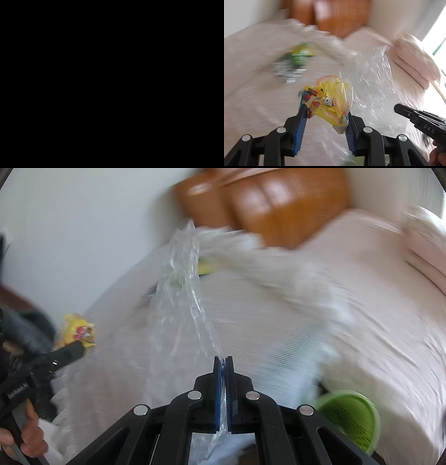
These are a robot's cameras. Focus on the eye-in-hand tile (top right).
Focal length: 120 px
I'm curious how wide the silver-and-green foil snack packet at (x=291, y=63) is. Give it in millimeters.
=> 74 mm
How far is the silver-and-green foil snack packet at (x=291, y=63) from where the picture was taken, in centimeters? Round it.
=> 33 cm
